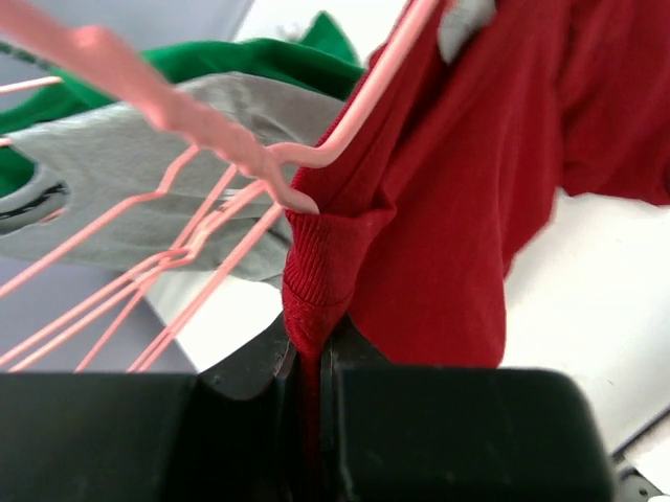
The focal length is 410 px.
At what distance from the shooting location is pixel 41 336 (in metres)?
0.550

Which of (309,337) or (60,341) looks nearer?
(309,337)

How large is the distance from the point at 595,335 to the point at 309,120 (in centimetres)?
33.1

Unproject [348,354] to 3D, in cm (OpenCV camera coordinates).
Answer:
(0.4, 2.1, 9.1)

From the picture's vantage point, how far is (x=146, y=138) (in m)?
0.281

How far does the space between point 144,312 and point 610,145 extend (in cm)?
69.5

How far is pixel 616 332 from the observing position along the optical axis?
1.236ft

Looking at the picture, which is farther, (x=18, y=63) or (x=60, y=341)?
(x=60, y=341)

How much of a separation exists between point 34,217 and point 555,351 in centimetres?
52.3

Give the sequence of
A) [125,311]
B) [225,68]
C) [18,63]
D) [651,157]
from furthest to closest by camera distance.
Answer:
1. [125,311]
2. [18,63]
3. [651,157]
4. [225,68]

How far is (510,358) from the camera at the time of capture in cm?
42.1

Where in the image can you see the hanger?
(361,109)

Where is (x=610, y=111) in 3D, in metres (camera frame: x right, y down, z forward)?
(0.215, -0.112, 0.310)

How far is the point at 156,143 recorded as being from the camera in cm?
28.9

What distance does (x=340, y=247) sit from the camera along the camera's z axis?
0.101 m

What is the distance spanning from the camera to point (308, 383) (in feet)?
0.317

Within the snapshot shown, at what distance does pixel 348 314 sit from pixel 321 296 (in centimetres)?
2.1

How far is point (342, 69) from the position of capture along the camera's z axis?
32.4cm

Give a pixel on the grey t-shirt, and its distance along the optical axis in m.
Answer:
[115,157], 0.297 m
